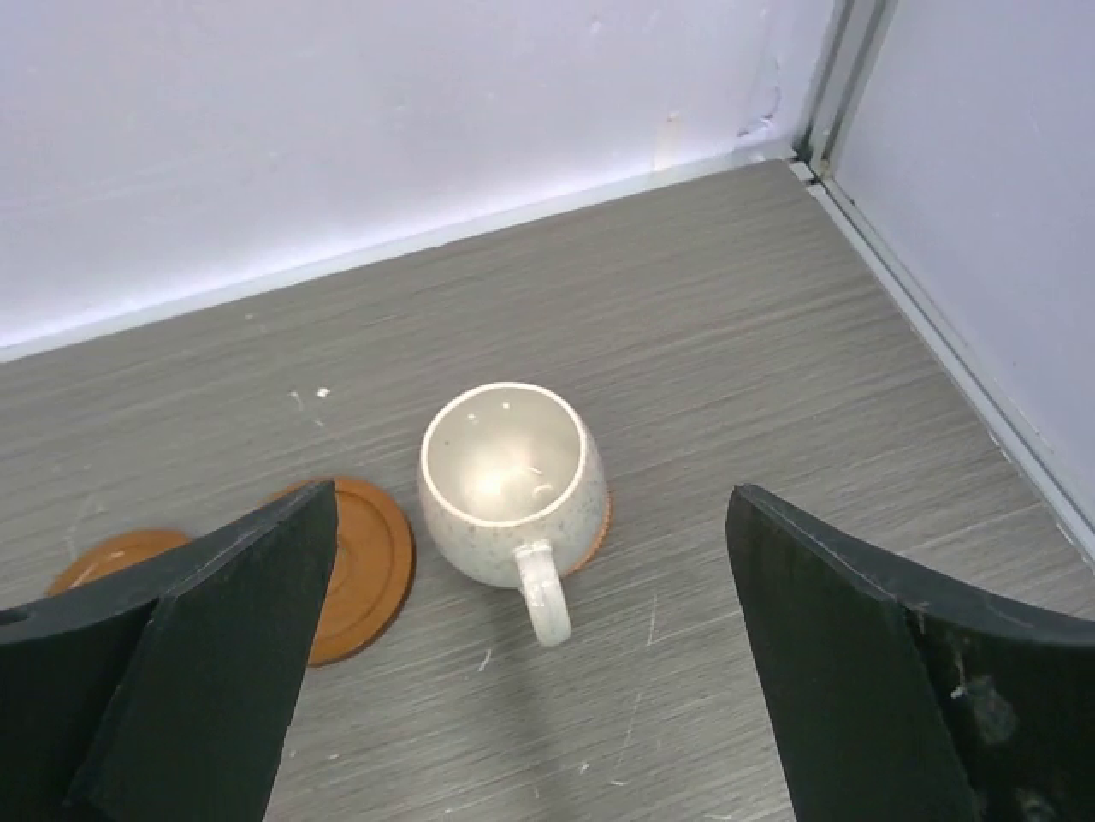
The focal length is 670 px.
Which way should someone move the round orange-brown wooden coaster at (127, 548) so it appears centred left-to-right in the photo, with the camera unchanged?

Right

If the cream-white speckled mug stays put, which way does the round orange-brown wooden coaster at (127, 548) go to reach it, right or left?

Right

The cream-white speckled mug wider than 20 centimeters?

No

